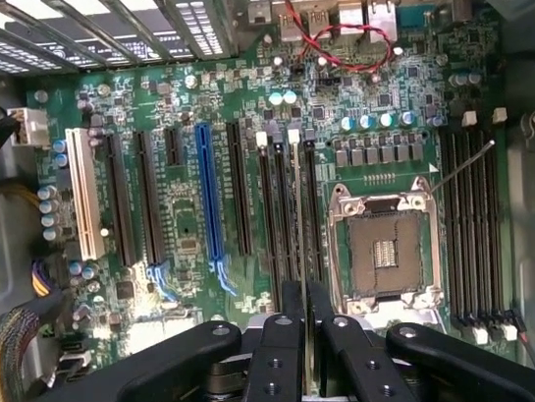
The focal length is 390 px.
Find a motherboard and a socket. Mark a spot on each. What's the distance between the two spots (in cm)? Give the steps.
Motherboard: at (187, 122), depth ≈ 26.3 cm
Socket: at (388, 249), depth ≈ 27.1 cm
Difference in the image plane ≈ 16.5 cm
Depth difference = 27.1 − 26.3 = 0.8 cm
Total distance = √(difference in the image plane² + depth difference²) = √(16.5² + 0.8²) = 16.5 cm
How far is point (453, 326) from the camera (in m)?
0.276
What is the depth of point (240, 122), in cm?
26.3
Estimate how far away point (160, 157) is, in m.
0.265
